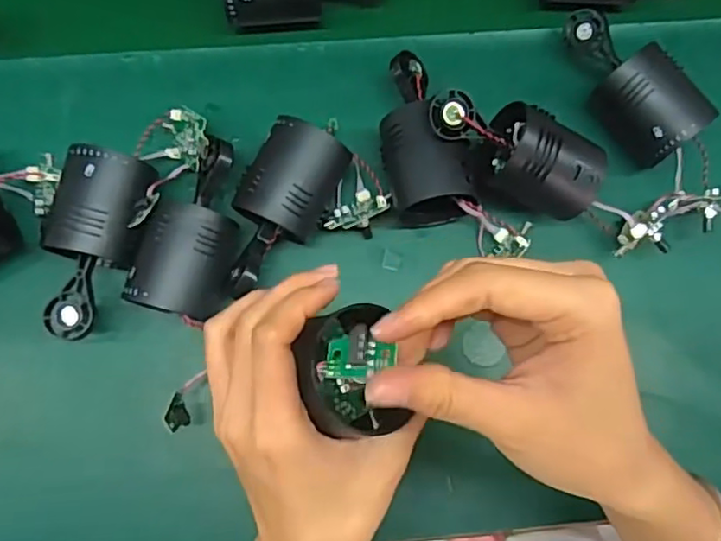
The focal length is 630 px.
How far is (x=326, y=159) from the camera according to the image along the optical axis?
0.39 metres

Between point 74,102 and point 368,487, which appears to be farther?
point 74,102

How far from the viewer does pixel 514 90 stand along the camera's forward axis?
0.47 metres

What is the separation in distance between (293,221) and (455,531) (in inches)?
8.77

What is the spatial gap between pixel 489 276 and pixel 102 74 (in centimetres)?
36.3

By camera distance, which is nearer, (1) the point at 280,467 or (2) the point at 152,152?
(1) the point at 280,467

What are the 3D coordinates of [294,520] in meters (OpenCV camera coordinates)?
(-0.027, 0.103, 0.261)

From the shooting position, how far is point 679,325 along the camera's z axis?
0.42 metres

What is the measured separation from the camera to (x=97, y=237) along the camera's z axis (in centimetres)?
37.9

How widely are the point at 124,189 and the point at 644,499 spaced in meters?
0.32

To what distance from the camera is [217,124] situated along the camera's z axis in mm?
446

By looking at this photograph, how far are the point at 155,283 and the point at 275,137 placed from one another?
0.12 meters

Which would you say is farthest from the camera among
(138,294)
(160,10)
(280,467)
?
(160,10)

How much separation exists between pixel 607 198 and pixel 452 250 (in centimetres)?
12.3

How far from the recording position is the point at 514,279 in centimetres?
20.8

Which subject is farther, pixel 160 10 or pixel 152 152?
pixel 160 10

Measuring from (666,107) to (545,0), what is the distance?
0.449ft

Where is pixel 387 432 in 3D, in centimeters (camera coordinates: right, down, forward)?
(1.2, 7.0, 27.3)

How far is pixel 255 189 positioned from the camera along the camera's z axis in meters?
0.38

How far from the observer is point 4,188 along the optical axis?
42.1 cm

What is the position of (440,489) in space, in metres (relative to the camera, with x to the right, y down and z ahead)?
(0.052, 0.141, 0.404)

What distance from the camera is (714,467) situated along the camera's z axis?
400 mm

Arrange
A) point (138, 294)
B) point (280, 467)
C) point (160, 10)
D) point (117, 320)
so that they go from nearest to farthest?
point (280, 467) < point (138, 294) < point (117, 320) < point (160, 10)
